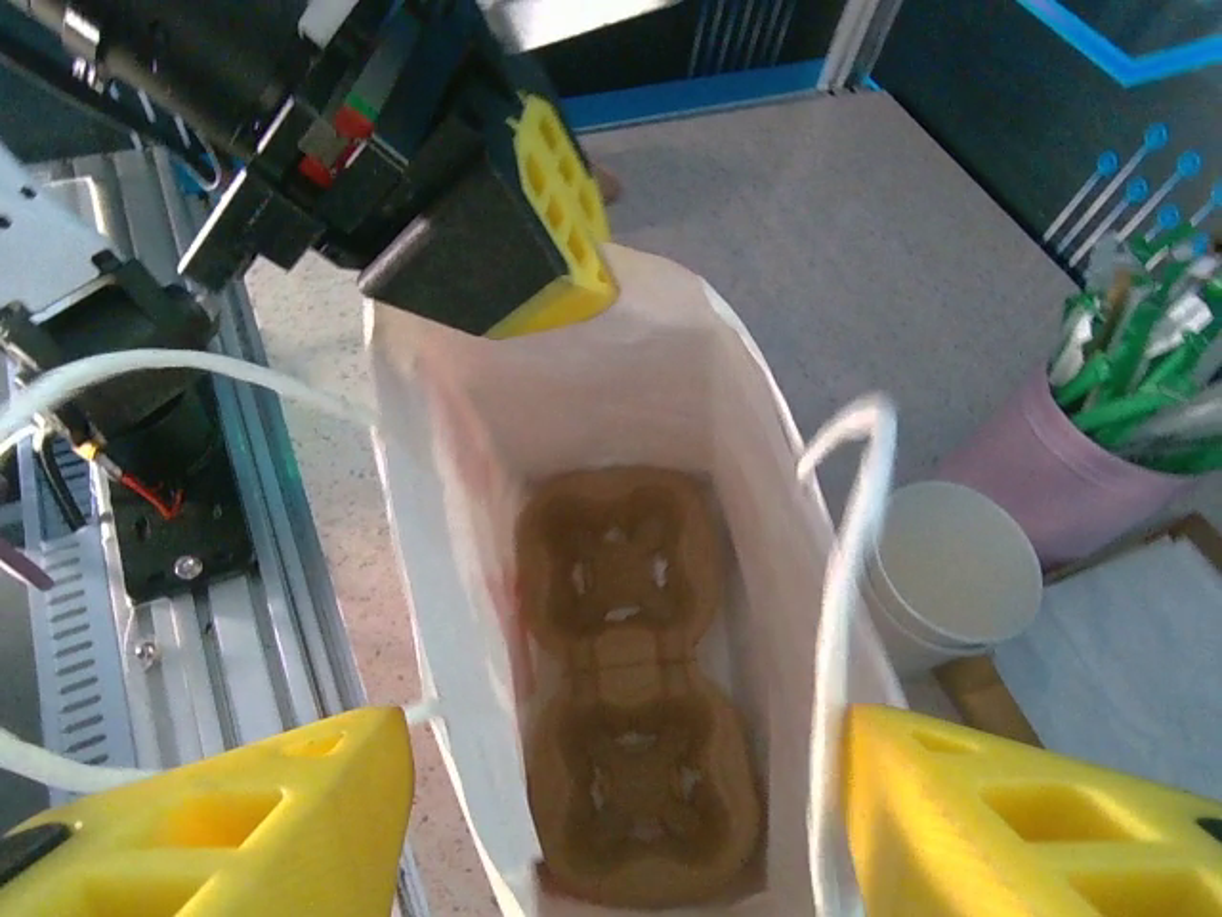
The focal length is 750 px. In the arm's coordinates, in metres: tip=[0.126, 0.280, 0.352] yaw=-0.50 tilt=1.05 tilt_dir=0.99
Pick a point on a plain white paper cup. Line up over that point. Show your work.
Plain white paper cup: pixel (946, 574)
Going straight down, the gripper lands at: (524, 908)
Error right in the picture: about 0.197 m
Error up in the picture: about 0.141 m
Picture right, in the arm's axes = (cos(yaw), sin(yaw)) = (cos(-0.50), sin(-0.50)) = (0.878, -0.479)
Picture up, in the arm's axes = (-sin(yaw), cos(yaw)) = (0.479, 0.878)
Move = error right * picture right + error up * picture up = 0.197 * (0.878, -0.479) + 0.141 * (0.479, 0.878) = (0.241, 0.029) m
Target = tip + move = (0.126, 0.280) + (0.241, 0.029) = (0.367, 0.309) m
Length of the move = sqrt(0.241^2 + 0.029^2) = 0.243 m
Lined up to begin with (within 0.02 m)? 0.243 >= 0.02, so no
